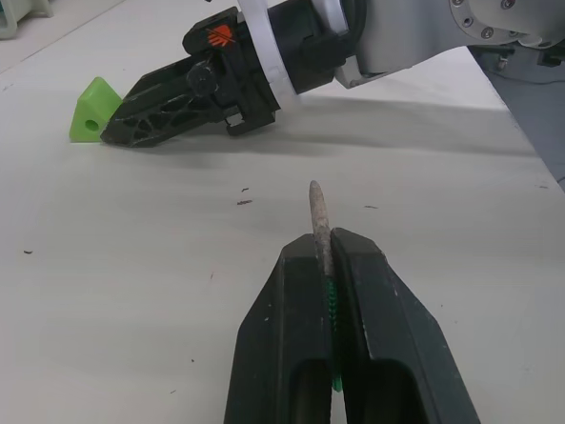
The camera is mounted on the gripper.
From the camera's point of view, which is nearer: pixel x=235, y=82 or pixel x=165, y=372?
Answer:
Pixel x=165, y=372
the depth at pixel x=132, y=114? I need it in mm.
Answer:
207 mm
How far is pixel x=282, y=30 away from pixel x=165, y=372? I need it in mm.
Answer:
167 mm
Pixel x=150, y=182 is less than 90 mm from camera, true?
Answer:
No
What's the distance to pixel x=282, y=30 from the camera position? I need it in mm.
Answer:
194 mm
